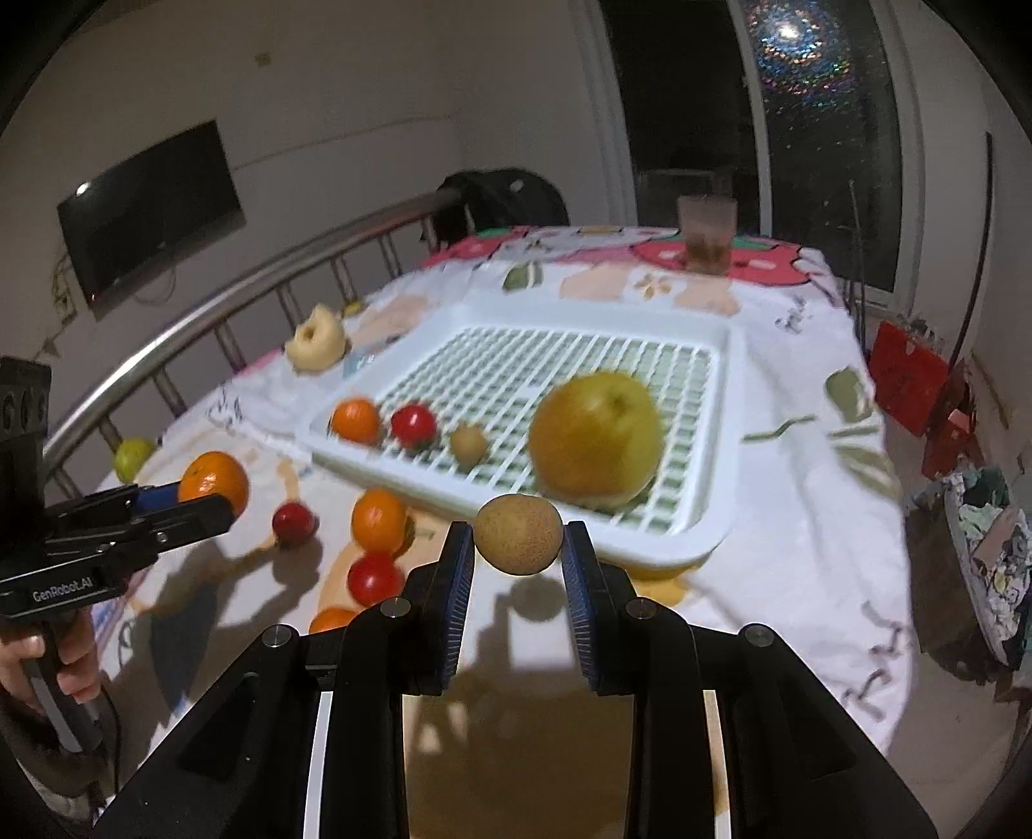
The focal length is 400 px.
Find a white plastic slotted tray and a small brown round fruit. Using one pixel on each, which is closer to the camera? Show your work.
White plastic slotted tray: pixel (482, 362), depth ≈ 36.7 cm
Small brown round fruit: pixel (517, 531), depth ≈ 11.2 cm
Depths: 11.2 < 36.7
Closer: small brown round fruit
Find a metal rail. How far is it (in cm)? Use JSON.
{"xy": [270, 278], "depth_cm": 58.9}
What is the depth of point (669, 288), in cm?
42.2
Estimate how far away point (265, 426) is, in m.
0.358
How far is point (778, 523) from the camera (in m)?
0.183
